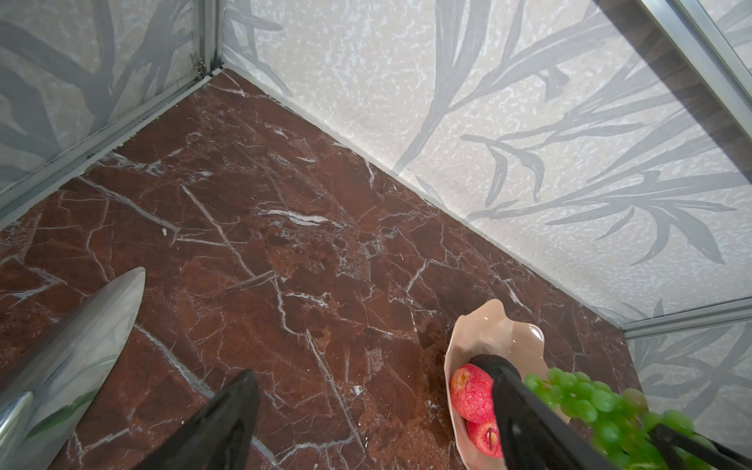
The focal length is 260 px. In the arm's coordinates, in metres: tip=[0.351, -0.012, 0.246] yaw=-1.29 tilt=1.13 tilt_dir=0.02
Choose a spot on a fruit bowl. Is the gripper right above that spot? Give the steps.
Fruit bowl: pixel (484, 333)
Where the gripper would land: (257, 412)
Offset right in the picture ~ 0.319 m
Offset up in the picture ~ 0.103 m
Picture right, in the arm's axes = (cos(yaw), sin(yaw)) = (cos(-1.29), sin(-1.29)) = (0.277, -0.961)
Picture up, in the arm's axes = (-sin(yaw), cos(yaw)) = (0.961, 0.277)
Move = offset right * picture right + offset up * picture up = 0.319 * (0.277, -0.961) + 0.103 * (0.961, 0.277) = (0.187, -0.278) m
Goal = tip + move = (0.351, -0.012) + (0.187, -0.278) = (0.538, -0.290) m
Length of the move = sqrt(0.187**2 + (-0.278)**2) = 0.335 m
Lined up (within 0.02 m)? 0.335 >= 0.02, so no
